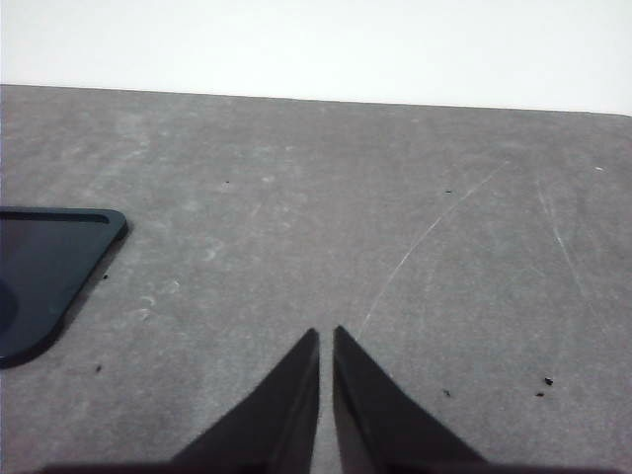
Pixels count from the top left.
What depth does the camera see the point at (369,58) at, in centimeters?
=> 65.1
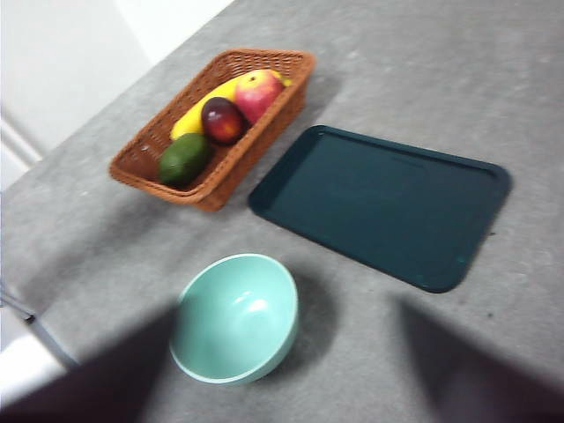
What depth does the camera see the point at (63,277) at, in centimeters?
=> 52.5
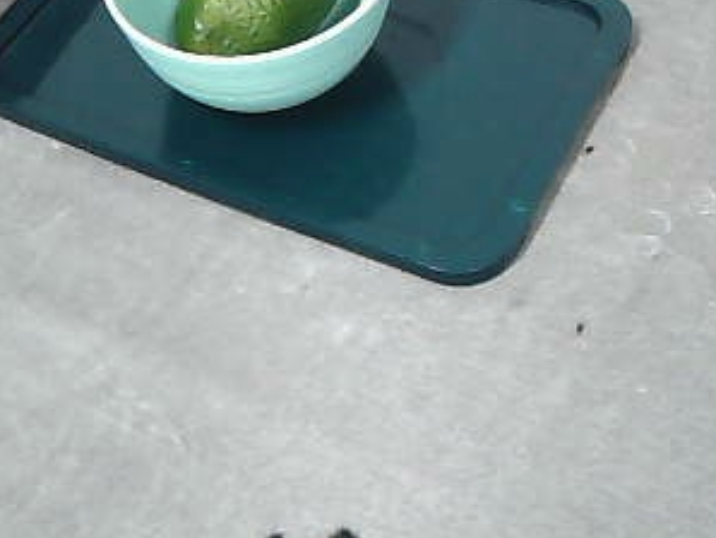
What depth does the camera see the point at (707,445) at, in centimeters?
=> 36.6
